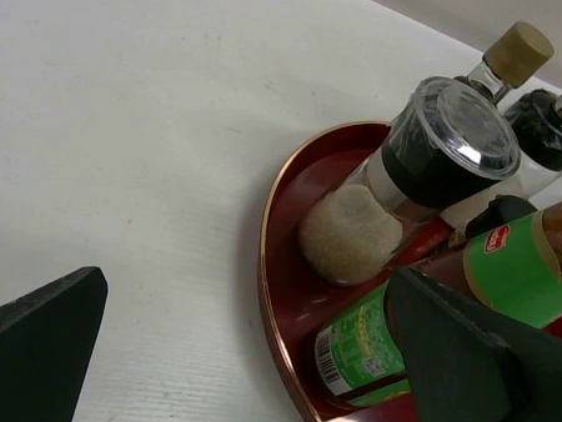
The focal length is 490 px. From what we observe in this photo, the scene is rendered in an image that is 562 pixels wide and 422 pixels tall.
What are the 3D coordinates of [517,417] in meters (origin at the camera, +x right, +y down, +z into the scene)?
(0.037, 0.032, 0.077)

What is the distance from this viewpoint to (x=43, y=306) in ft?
0.351

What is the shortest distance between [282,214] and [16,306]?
237 mm

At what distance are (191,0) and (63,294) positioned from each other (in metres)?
0.368

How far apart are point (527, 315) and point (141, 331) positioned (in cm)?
18.1

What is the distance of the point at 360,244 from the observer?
0.286 metres

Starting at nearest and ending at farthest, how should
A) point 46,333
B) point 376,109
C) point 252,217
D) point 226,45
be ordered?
point 46,333 → point 252,217 → point 226,45 → point 376,109

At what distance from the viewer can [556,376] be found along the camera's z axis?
0.220ft

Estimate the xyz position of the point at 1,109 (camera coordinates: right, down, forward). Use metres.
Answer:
(-0.168, -0.061, 0.286)

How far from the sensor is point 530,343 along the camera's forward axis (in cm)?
8.5

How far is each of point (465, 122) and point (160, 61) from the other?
232mm

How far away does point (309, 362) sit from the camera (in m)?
0.277

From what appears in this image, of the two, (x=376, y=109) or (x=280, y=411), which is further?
(x=376, y=109)

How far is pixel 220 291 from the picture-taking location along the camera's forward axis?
28.6 centimetres

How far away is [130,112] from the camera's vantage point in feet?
1.074

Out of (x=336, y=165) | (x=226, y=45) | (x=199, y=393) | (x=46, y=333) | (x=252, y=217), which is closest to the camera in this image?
(x=46, y=333)

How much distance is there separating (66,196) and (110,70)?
0.111 metres

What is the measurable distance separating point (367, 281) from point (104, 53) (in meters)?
0.246

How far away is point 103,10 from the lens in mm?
368

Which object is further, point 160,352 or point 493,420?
point 160,352

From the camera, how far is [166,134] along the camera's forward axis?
332 millimetres

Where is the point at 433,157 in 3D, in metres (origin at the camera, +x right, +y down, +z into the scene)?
(0.070, -0.024, 0.227)
